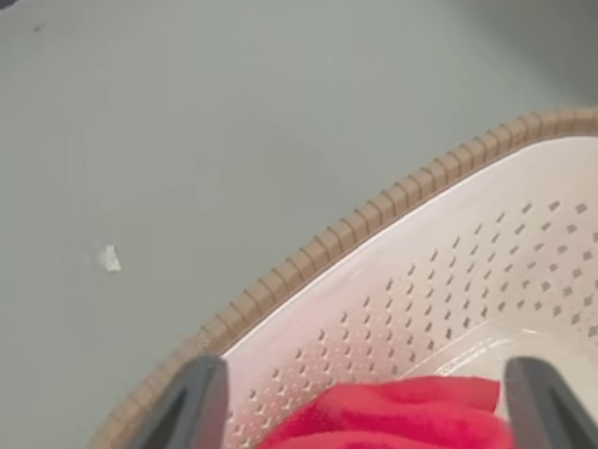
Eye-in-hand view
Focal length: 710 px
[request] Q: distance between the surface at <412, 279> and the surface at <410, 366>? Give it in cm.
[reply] 7.5
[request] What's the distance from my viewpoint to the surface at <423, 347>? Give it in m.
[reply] 0.356
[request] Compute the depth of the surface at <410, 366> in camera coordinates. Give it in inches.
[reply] 14.1
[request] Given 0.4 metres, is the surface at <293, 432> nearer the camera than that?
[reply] yes
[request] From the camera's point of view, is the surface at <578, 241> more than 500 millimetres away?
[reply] no
